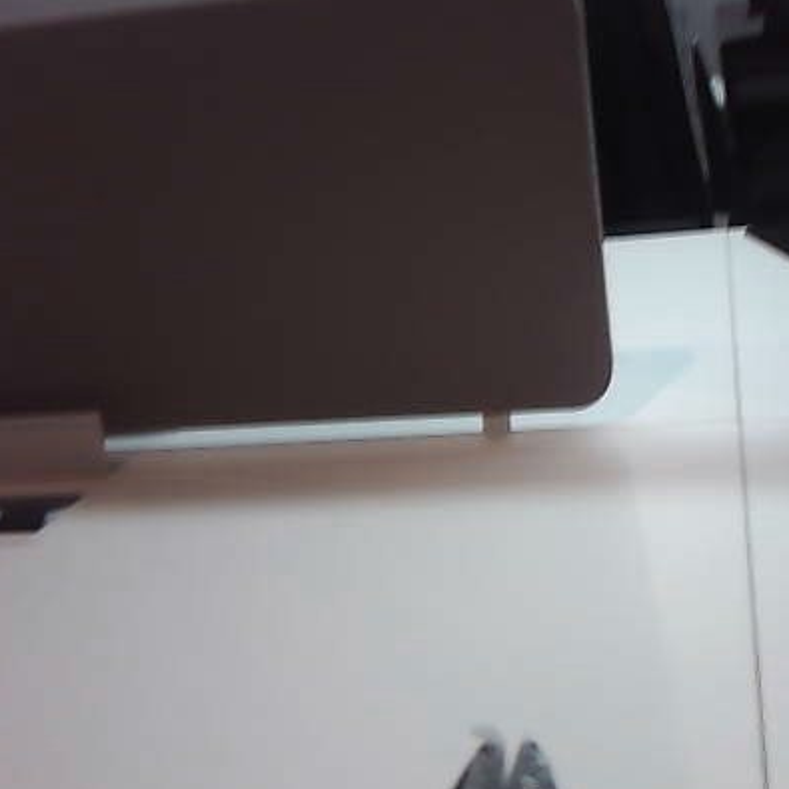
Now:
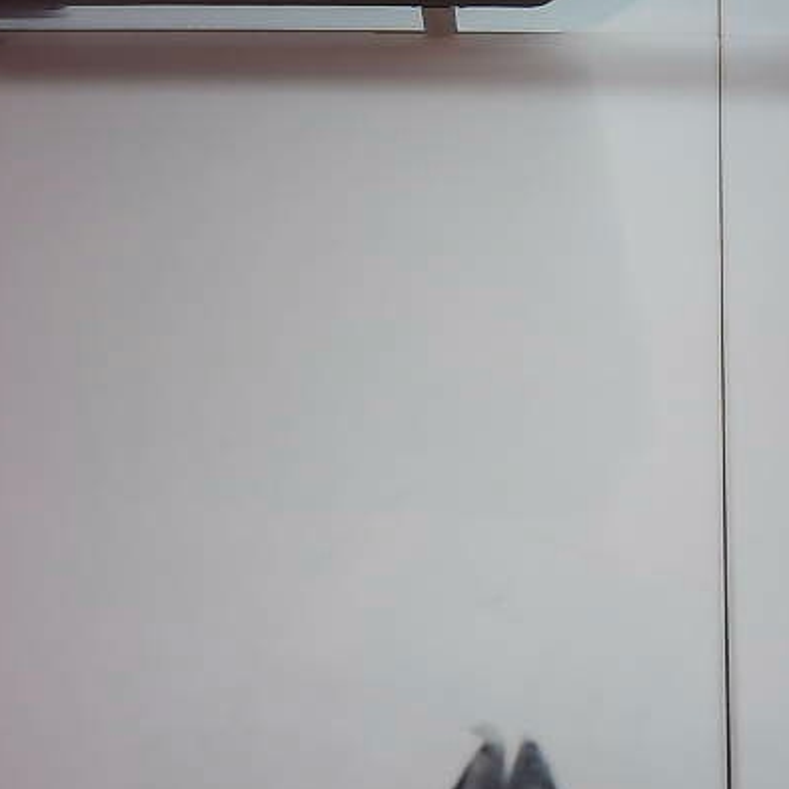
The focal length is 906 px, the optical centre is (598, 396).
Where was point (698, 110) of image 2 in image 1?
[723, 497]
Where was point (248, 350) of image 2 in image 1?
out of view
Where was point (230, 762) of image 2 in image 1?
out of view
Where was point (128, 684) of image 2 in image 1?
out of view
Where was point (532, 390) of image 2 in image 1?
out of view
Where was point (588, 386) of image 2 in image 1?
out of view
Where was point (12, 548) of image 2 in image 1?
out of view
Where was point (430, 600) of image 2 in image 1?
out of view
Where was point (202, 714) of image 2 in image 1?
out of view
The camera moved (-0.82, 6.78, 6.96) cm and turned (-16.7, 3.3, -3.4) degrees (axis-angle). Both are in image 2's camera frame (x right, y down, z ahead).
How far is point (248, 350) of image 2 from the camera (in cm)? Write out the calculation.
Match in image 1: out of view, so can't triangulate
Estimated depth ≈ 34.9 cm
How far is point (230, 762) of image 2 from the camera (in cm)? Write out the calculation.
Match in image 1: out of view, so can't triangulate
Estimated depth ≈ 21.6 cm
